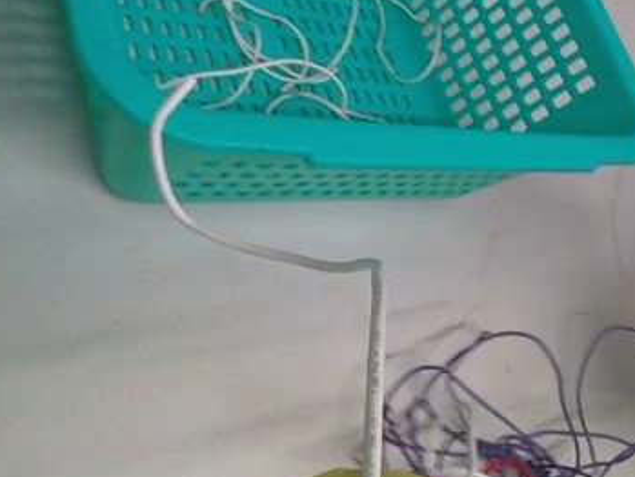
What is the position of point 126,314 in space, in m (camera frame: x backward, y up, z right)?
(-0.273, -0.028, -0.071)

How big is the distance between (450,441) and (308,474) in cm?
7.4

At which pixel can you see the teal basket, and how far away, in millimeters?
[375, 141], 226 millimeters

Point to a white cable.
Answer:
(268,255)

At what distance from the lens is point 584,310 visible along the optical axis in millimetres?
403

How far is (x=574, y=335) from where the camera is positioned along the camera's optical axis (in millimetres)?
388

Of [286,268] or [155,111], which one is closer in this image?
[155,111]

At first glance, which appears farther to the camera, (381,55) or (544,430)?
(381,55)

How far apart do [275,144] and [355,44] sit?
0.698 ft

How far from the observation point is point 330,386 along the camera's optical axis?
0.985 feet

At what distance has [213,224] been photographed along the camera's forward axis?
308mm

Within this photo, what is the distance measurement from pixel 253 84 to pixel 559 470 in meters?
0.237

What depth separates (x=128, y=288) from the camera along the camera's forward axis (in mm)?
277

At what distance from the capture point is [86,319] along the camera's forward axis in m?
0.264

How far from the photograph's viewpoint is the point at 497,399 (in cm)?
34.1

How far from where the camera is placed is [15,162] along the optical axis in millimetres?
278

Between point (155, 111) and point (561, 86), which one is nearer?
point (155, 111)

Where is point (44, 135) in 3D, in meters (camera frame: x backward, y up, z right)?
(-0.289, 0.041, -0.108)

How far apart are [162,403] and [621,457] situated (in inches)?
9.57
